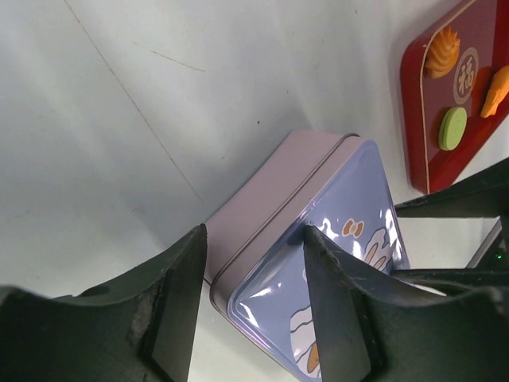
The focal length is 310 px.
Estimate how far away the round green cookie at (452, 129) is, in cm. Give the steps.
True size ~ 4.3 cm
Opposite edges: (447, 150), (458, 107)
Size in the image = sqrt((458 - 447)**2 + (150 - 107)**2) = 44 px
Depth = focal length * true size / size in the image = 310 * 4.3 / 44 = 30.3 cm
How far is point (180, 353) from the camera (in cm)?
9.5
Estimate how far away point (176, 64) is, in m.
0.137
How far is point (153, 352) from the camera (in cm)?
7.1
